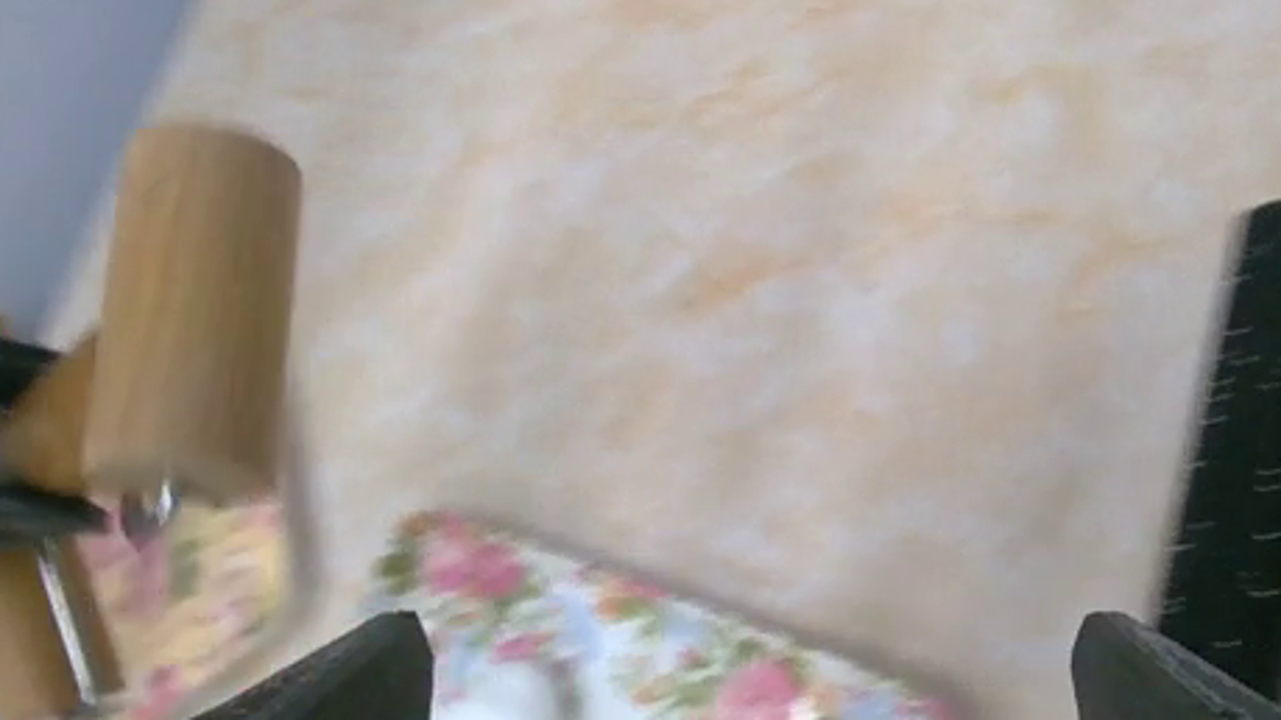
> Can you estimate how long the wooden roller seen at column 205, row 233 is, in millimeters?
62 mm
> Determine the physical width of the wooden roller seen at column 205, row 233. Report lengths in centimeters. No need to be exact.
3 cm
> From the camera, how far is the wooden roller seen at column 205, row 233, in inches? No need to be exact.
8 in
